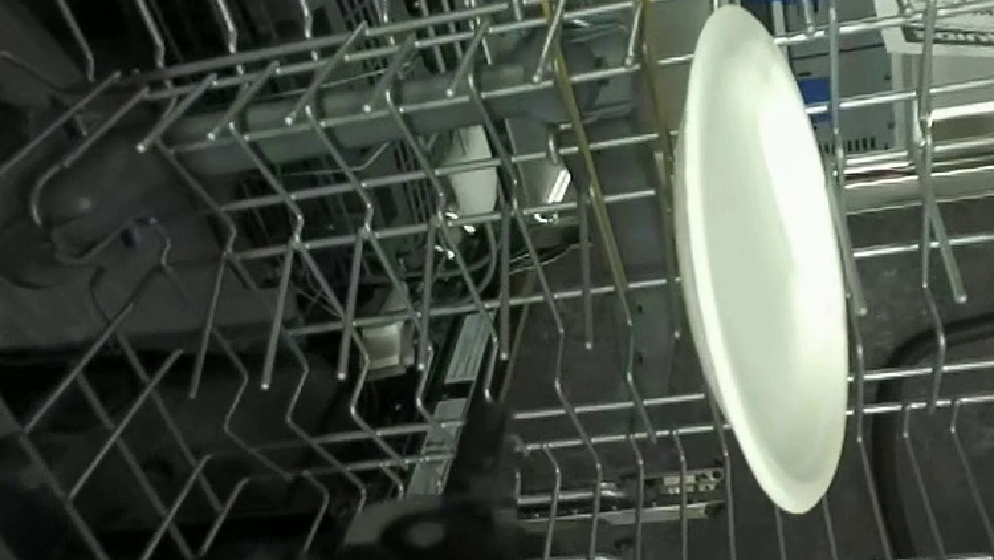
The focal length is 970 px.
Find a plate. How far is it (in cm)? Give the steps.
Position in the image: (761, 262)
Edge pixels: (730, 5), (789, 512)
Size in the image = sqrt((789 - 730)^2 + (512 - 5)^2) = 510 px
Physical size ≈ 18.0 cm
Distance from the camera = focal length * physical size / size in the image = 970 * 18.0 / 510 = 34.2 cm
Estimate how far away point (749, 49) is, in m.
0.37
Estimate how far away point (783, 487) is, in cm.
32.1
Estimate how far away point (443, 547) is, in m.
0.11
